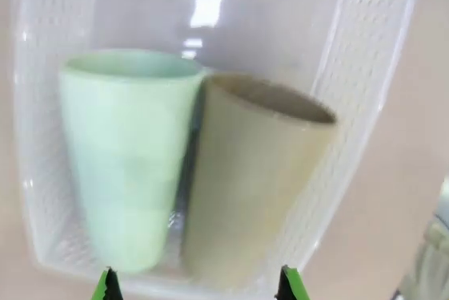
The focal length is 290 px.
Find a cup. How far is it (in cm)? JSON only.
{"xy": [129, 99], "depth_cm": 13.0}
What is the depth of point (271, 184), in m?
0.157
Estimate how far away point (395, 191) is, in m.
0.274
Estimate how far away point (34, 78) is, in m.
0.151
